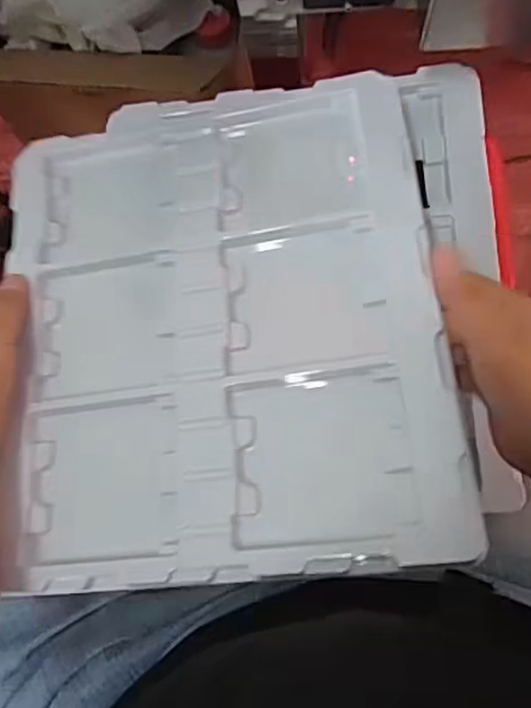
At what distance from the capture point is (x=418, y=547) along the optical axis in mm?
335

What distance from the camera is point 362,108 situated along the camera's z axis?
438mm

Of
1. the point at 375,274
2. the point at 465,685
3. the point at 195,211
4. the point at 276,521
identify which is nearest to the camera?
the point at 465,685

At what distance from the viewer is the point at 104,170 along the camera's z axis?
464 millimetres

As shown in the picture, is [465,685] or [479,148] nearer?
[465,685]

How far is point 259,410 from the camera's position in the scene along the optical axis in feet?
1.25

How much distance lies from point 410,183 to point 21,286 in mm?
263

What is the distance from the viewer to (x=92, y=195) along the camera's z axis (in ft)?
1.50

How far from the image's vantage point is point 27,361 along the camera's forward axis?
41.5 centimetres

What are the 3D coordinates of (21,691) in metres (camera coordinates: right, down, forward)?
(-0.157, 0.217, 0.412)

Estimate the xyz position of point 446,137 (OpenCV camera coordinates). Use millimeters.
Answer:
(131, -158, 480)

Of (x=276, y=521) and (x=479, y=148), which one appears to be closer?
(x=276, y=521)

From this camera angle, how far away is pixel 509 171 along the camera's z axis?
99.3 cm

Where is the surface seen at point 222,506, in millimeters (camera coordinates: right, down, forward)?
(-24, 85, 361)

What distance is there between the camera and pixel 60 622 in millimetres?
419

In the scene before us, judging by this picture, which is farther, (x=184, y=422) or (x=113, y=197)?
(x=113, y=197)

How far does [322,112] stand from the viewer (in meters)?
0.45

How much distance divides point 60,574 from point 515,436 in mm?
260

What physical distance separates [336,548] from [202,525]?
74 mm

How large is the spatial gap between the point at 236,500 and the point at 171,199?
210 mm

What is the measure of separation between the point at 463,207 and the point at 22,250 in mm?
314

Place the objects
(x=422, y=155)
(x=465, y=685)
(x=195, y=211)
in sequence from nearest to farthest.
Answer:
1. (x=465, y=685)
2. (x=195, y=211)
3. (x=422, y=155)

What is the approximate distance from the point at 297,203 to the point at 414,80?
0.466 ft
